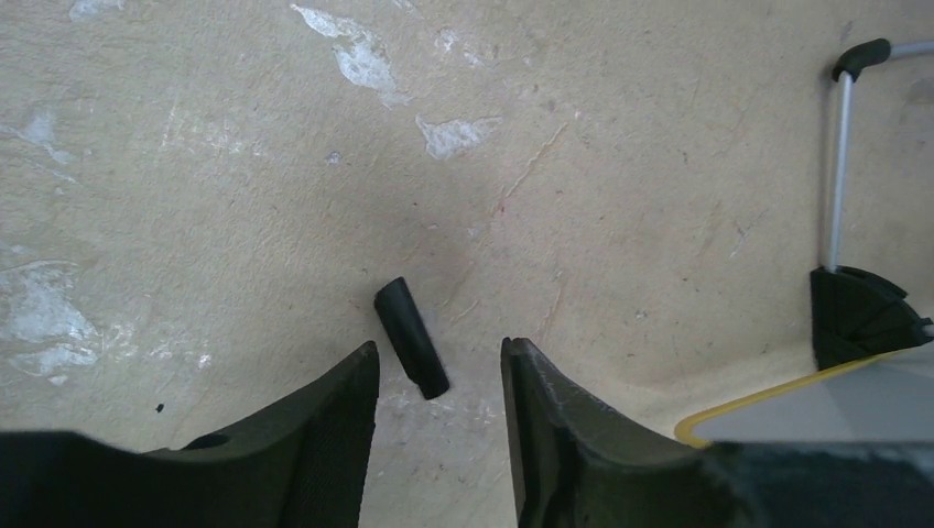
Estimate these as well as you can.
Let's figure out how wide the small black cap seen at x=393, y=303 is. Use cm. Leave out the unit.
1.2
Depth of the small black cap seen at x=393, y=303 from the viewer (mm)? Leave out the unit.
164
